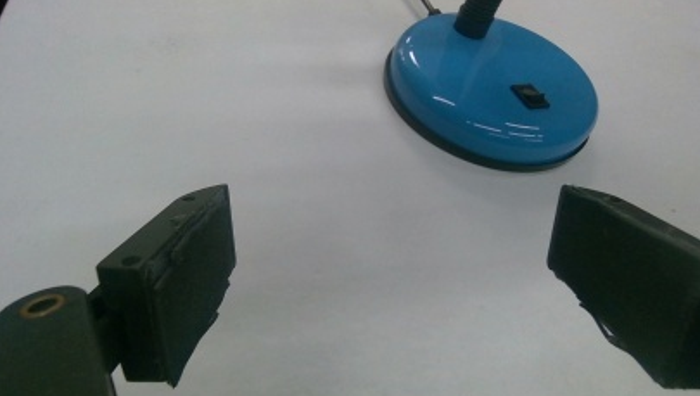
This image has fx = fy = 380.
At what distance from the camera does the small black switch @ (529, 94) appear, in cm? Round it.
Approx. 23 centimeters.
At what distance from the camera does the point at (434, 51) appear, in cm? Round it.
Approx. 25 centimeters.
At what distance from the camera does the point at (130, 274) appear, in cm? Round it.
Approx. 6 centimeters.
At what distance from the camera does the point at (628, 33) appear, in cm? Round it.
Approx. 37 centimeters.
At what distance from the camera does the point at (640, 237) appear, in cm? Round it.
Approx. 7 centimeters.
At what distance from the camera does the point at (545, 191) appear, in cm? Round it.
Approx. 22 centimeters.
